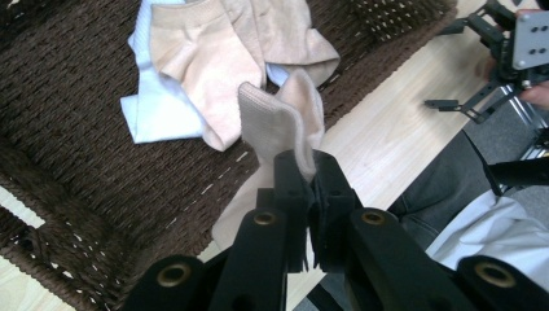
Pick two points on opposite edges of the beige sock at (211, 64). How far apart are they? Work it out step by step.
True size ≈ 7.4 cm
Edge pixels: (181, 82), (243, 45)
Size in pixels = √((243 - 181)² + (82 - 45)²) = 72 px
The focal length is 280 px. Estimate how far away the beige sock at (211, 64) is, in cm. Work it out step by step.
Distance = focal length · true size / size in pixels = 280 · 7.4 / 72 = 28.8 cm
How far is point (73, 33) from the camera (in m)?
0.28
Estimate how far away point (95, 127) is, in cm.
28.5
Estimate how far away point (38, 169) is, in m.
0.27
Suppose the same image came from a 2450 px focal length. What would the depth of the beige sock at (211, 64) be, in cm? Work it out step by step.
Distance = focal length · true size / size in pixels = 2450 · 7.4 / 72 = 251.8 cm
